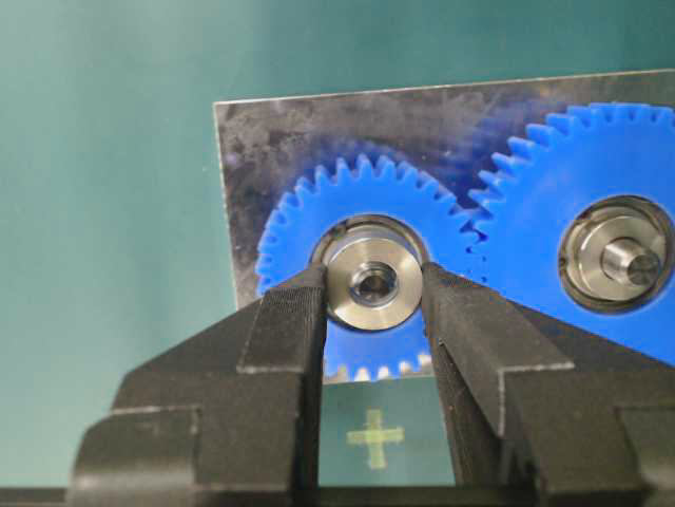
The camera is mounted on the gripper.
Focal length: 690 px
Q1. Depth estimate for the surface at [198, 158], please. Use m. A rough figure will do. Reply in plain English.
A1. Close to 0.24 metres.

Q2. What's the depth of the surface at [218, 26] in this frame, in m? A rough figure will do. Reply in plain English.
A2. Roughly 0.23 metres from the viewpoint.

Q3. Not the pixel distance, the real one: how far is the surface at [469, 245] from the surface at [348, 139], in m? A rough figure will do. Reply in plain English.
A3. Best guess: 0.06 metres.

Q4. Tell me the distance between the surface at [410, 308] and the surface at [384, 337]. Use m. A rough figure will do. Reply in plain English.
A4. The distance is about 0.03 metres.

